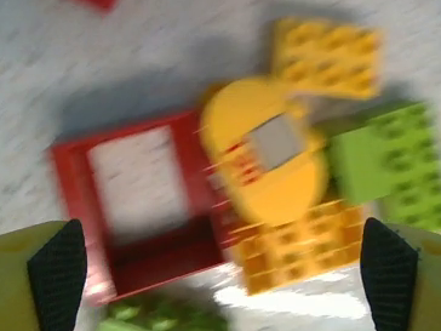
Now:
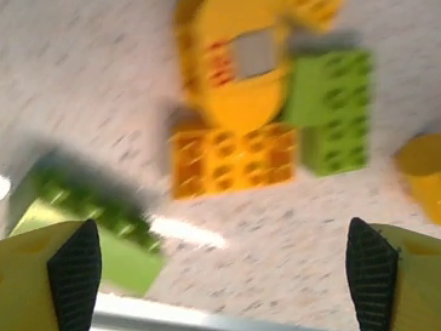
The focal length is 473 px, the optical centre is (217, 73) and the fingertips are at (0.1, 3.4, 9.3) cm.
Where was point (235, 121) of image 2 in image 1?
[276, 214]
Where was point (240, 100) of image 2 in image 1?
[276, 190]
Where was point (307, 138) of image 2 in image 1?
[379, 206]
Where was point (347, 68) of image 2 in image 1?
[401, 127]
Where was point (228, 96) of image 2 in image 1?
[262, 190]
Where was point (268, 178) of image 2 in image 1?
[344, 257]
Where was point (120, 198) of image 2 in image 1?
[191, 302]
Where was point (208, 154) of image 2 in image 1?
[272, 243]
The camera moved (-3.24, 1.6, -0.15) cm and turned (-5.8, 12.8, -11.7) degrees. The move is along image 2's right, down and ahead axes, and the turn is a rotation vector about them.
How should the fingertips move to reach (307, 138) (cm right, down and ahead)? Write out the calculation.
Same point in image 1: (379, 206)
Lens distortion: small
With the camera's turn undone = (379, 206) rotated by (5.8, -12.8, 11.7) degrees = (243, 169)
Shift in x = 243 − 307 = -64 px
Pixels from centre = 243 − 217 = 26 px
Depth = (focal length × move right − pixels from centre × move ahead) ÷ shift = (473 × (-3.24) − 26 × (-0.15)) ÷ (-64) = (-1532.52 − (-3.9)) ÷ (-64) = -1528.62 ÷ (-64) = 23.9 cm
Right of the camera = (x − centre x) × depth ÷ focal length = (307 − 217) × 23.9 ÷ 473 = 4.5 cm
Down from the camera = (y − centre y) × depth ÷ focal length = (138 − 73) × 23.9 ÷ 473 = 3.3 cm
From the fingertips = (right, down, depth) − fingertips = (4.5, 3.3, 23.9) − (0.1, 3.4, 9.3) = (4.4, -0.1, 14.6) cm
Would the fingertips close on that exact spot? no
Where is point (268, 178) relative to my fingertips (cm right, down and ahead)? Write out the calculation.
Same point in image 1: (344, 257)
Lens distortion: small
With the camera's turn undone = (344, 257) rotated by (5.8, -12.8, 11.7) degrees = (201, 210)
Shift in x = 201 − 268 = -67 px
Pixels from centre = 201 − 217 = -16 px
Depth = (focal length × move right − pixels from centre × move ahead) ÷ shift = (473 × (-3.24) − (-16) × (-0.15)) ÷ (-67) = (-1532.52 − 2.4) ÷ (-67) = -1534.92 ÷ (-67) = 22.9 cm
Right of the camera = (x − centre x) × depth ÷ focal length = (268 − 217) × 22.9 ÷ 473 = 2.5 cm
Down from the camera = (y − centre y) × depth ÷ focal length = (178 − 73) × 22.9 ÷ 473 = 5.1 cm
From the fingertips = (right, down, depth) − fingertips = (2.5, 5.1, 22.9) − (0.1, 3.4, 9.3) = (2.4, 1.7, 13.6) cm
Would the fingertips close on that exact spot? no
